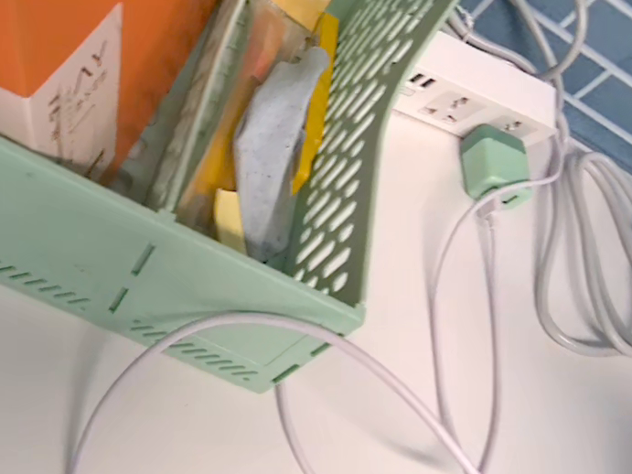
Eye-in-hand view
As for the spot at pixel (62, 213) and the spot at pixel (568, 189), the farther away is the spot at pixel (568, 189).
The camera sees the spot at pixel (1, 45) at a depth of 7 in.
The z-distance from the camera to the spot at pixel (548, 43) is 21 in.
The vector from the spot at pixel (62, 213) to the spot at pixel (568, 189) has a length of 17 in.
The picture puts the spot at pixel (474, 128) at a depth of 18 in.
